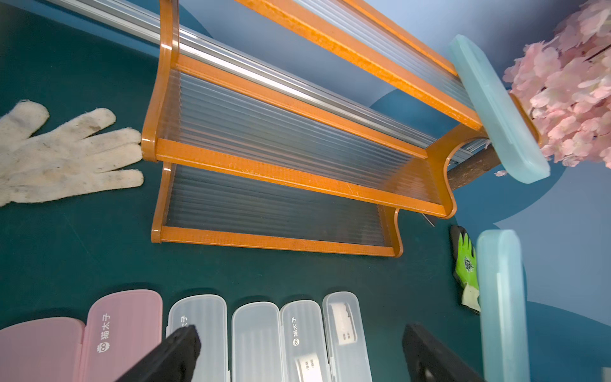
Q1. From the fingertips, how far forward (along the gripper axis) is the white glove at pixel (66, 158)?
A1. 0.23m

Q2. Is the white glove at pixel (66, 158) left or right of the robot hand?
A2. Left

